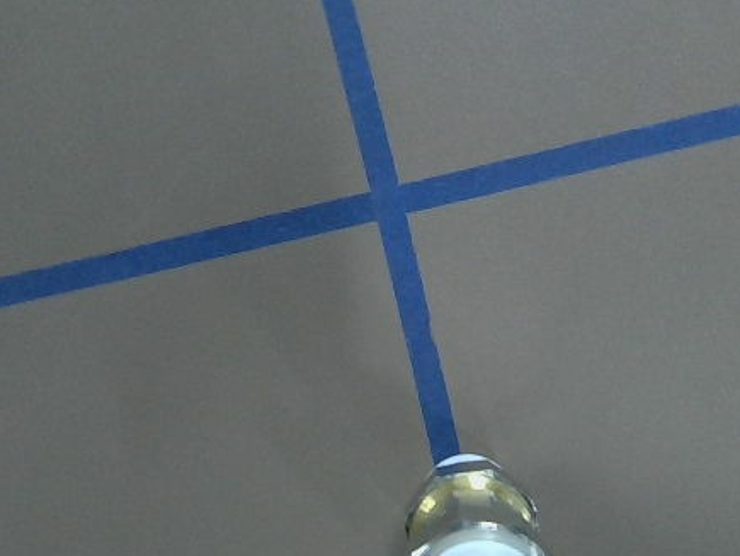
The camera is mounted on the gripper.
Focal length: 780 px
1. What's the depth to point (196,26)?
0.268 meters
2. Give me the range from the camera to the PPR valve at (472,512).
0.220 meters
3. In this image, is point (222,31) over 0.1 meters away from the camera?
yes
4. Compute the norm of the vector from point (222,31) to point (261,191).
0.054 meters
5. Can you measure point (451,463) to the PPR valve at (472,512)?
0.041 meters
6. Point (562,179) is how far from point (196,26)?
0.132 meters
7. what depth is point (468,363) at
0.265 meters
